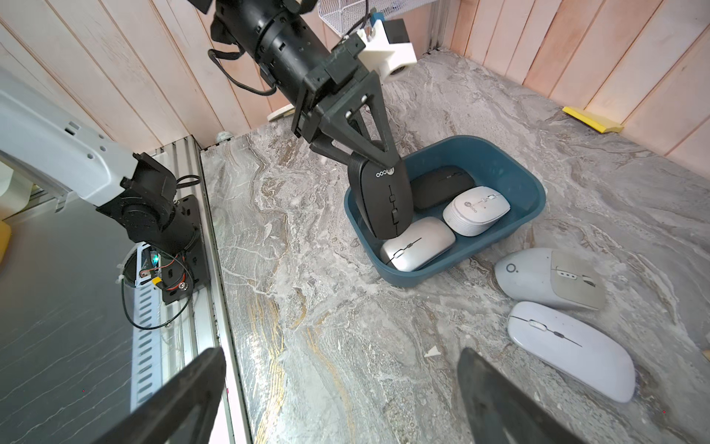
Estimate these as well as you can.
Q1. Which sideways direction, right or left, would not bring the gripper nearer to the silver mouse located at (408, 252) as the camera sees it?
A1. left

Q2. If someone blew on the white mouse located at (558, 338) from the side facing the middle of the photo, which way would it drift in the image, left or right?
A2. right

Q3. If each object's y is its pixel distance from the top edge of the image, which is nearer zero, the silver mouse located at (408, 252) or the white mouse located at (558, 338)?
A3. the silver mouse

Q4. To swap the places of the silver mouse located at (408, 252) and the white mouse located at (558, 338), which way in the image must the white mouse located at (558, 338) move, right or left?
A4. left

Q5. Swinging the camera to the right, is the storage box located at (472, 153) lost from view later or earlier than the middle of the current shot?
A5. later

